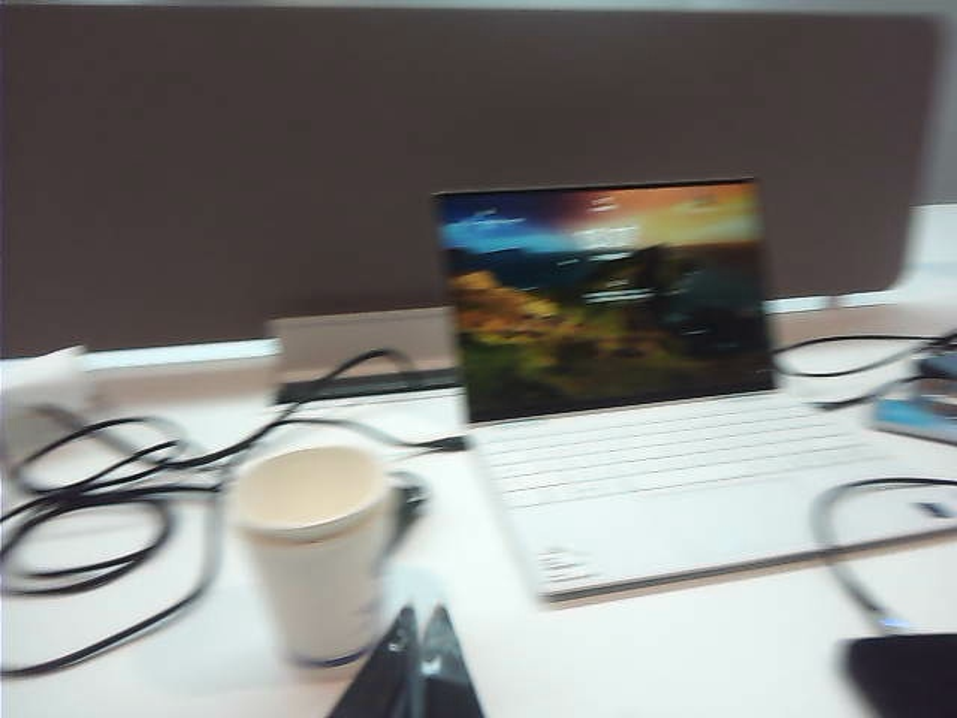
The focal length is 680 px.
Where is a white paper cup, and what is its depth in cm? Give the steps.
Pixel: (307, 504)
Endpoints: (293, 450), (361, 653)
Apparent size = sqrt((361 - 293)^2 + (653 - 450)^2) = 214 px
Actual size: about 10.2 cm
Distance = focal length * actual size / apparent size = 680 * 10.2 / 214 = 32.4 cm
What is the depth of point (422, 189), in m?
0.713
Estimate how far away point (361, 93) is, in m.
0.670
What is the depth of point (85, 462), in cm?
53.1
